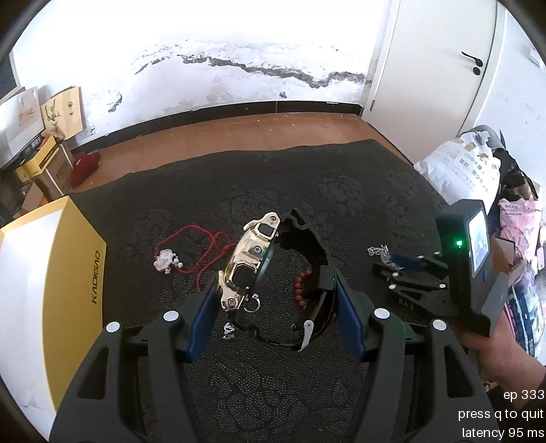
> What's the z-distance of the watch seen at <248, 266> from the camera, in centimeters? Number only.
9.1
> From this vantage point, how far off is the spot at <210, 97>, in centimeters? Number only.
121.6
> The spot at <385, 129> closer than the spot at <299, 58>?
no
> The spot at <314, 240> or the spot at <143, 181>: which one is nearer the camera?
spot at <314, 240>
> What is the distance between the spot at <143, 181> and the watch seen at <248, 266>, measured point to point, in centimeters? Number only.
34.0
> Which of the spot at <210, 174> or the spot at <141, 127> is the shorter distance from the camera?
spot at <210, 174>
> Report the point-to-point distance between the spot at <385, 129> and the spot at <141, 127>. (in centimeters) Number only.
187.6
